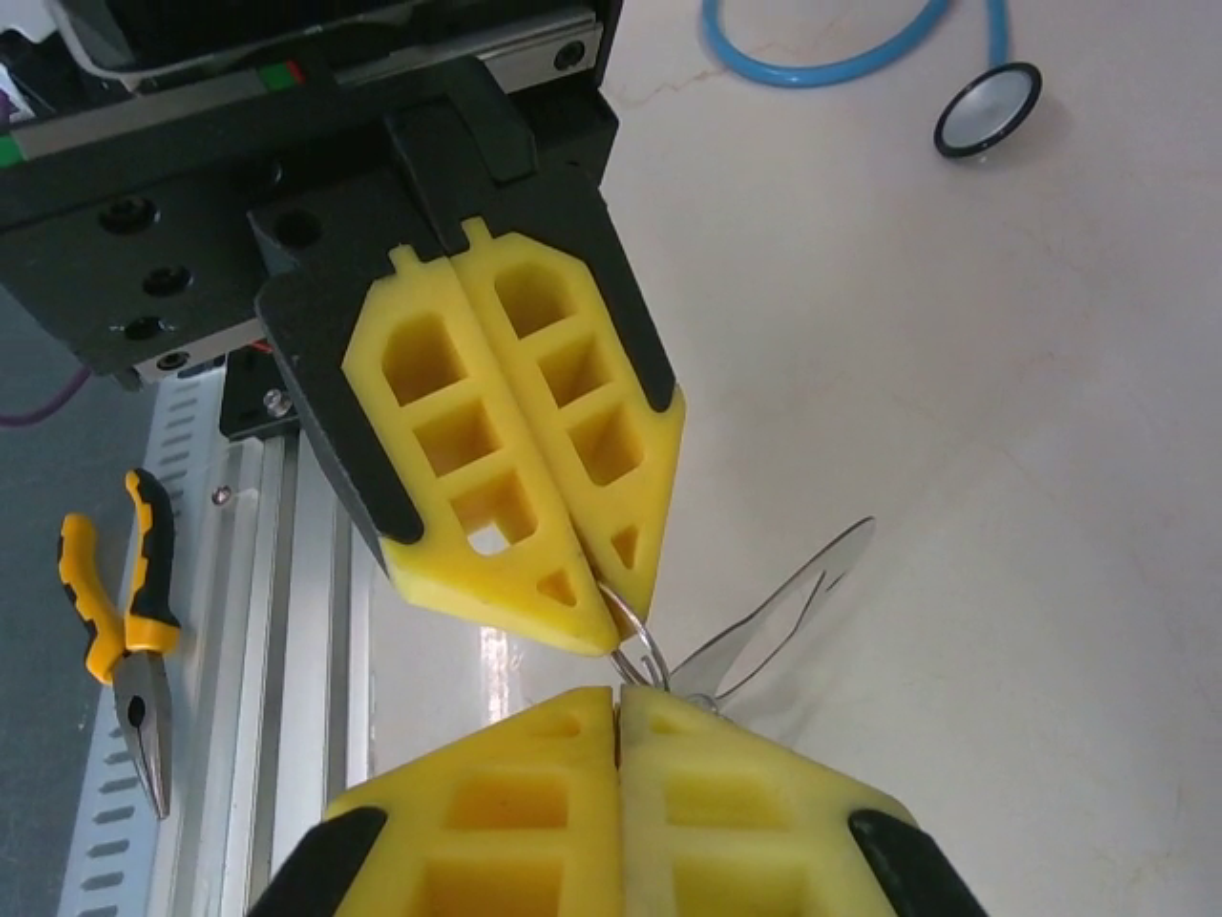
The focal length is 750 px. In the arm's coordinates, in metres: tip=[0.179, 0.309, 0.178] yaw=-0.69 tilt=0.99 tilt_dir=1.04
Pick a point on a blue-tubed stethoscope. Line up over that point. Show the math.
Blue-tubed stethoscope: at (995, 104)
Going straight down, the gripper lands at: (738, 812)
Error right in the image ≈ 0.133 m
Error up in the image ≈ 0.273 m
Image right, in the arm's axes = (cos(yaw), sin(yaw)) = (cos(-0.69), sin(-0.69)) = (0.771, -0.637)
Image up, in the arm's axes = (-sin(yaw), cos(yaw)) = (0.637, 0.771)
Move = error right × image right + error up × image up = 0.133 × (0.771, -0.637) + 0.273 × (0.637, 0.771) = (0.276, 0.126) m
New position = tip + move = (0.179, 0.309) + (0.276, 0.126) = (0.455, 0.435) m
Distance to move = √(0.276² + 0.126²) = 0.303 m
Already lined up (within 0.02 m)? 0.303 ≥ 0.02, so no
